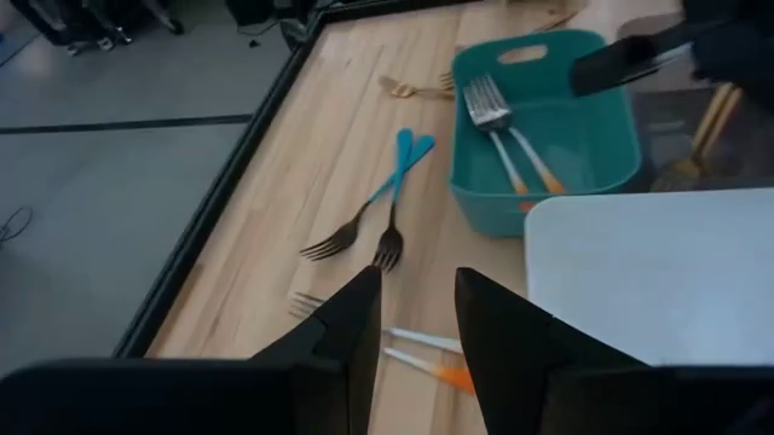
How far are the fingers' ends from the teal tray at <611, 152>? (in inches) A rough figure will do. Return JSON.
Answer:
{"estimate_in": 12}
